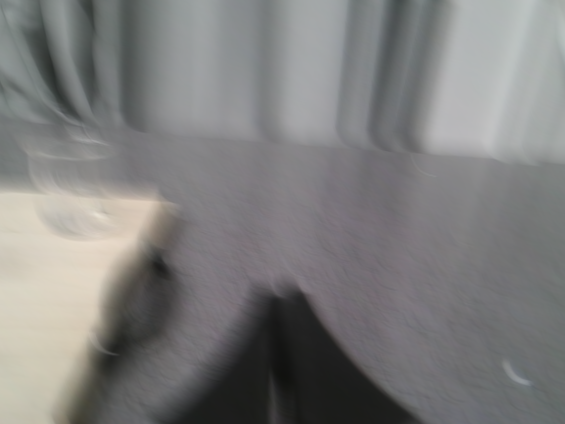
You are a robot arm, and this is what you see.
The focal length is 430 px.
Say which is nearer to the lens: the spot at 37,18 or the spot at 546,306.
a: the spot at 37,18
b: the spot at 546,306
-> b: the spot at 546,306
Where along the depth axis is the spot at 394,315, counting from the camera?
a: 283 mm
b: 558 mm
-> a: 283 mm
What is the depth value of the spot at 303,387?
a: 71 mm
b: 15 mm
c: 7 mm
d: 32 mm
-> a: 71 mm
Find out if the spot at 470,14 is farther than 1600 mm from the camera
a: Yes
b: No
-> b: No
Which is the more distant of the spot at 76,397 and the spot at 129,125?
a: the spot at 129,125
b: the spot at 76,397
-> a: the spot at 129,125
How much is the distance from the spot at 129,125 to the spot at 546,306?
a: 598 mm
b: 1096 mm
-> a: 598 mm
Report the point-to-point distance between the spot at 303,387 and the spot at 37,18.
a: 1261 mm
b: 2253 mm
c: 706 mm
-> c: 706 mm
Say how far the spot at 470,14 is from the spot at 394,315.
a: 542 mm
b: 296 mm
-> a: 542 mm
